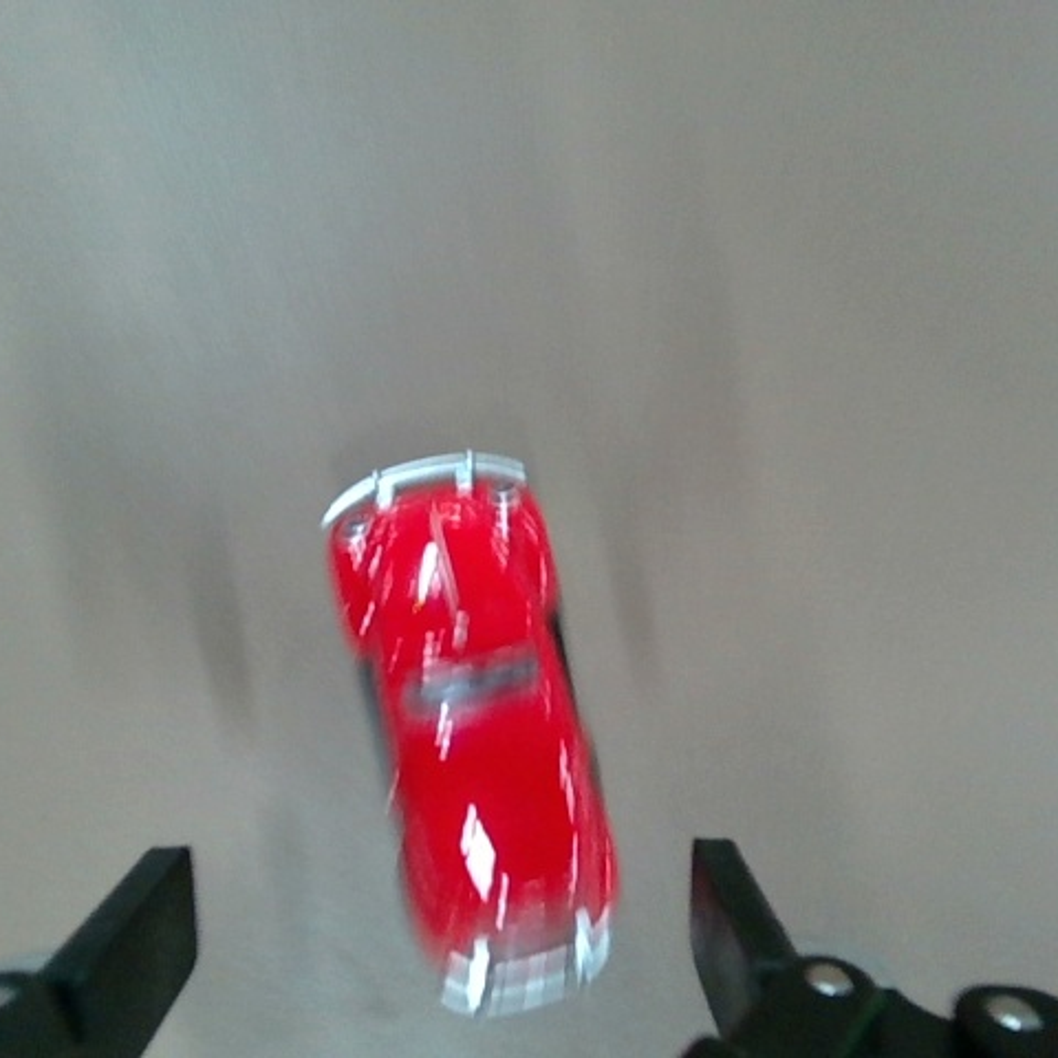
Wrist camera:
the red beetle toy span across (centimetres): 4
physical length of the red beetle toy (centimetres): 13
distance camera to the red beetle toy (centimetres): 16
